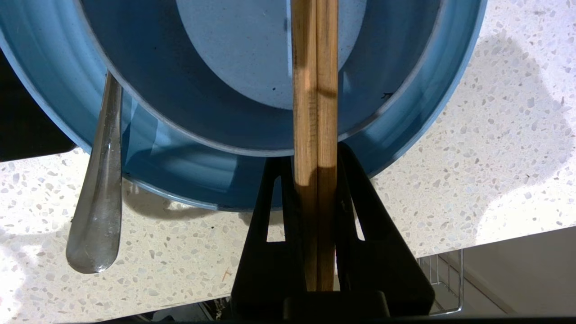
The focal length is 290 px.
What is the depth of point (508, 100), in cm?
16.9
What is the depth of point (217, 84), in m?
0.145
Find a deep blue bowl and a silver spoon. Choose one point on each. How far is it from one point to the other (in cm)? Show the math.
Deep blue bowl: at (216, 104), depth ≈ 13.6 cm
Silver spoon: at (97, 216), depth ≈ 12.0 cm
Gap across the image ≈ 6.7 cm
Depth gap = 13.6 − 12.0 = 1.6 cm
Total distance = √(gap across the image² + depth gap²) = √(6.7² + 1.6²) = 6.9 cm
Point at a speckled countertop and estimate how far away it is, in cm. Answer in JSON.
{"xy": [473, 158], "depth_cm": 17.3}
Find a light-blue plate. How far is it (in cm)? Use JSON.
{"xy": [188, 180], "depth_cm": 14.2}
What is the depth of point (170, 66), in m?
0.130
